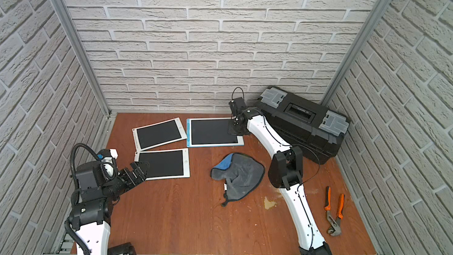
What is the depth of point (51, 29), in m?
0.81
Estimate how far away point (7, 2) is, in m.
0.61
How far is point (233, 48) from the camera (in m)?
0.99
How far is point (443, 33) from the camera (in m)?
0.61
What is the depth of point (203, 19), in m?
0.89
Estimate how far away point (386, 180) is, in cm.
81.0
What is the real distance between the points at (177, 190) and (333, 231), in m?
0.62
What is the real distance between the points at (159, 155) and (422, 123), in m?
0.98
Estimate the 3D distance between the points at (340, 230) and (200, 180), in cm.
56.7
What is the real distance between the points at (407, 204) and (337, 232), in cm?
23.5
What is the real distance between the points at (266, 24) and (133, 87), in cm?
70.0
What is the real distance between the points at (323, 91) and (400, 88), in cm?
42.8
